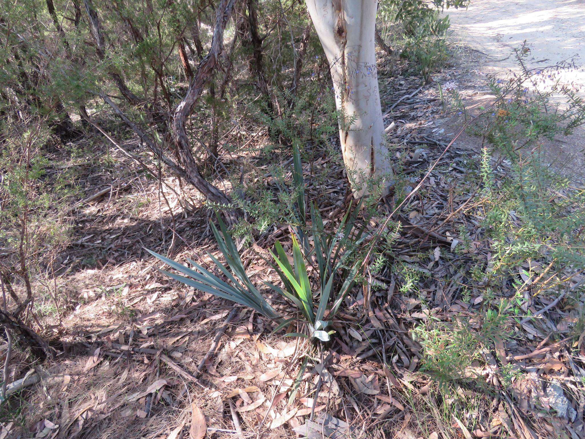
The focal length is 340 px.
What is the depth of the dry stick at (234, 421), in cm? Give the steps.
Edge pixels: (230, 398), (240, 438)
Real size ≈ 23.4 cm
Size in the image = sqrt((240 - 230)^2 + (438 - 398)^2) = 41 px
Depth = focal length * real size / size in the image = 340 * 23.4 / 41 = 194.0 cm
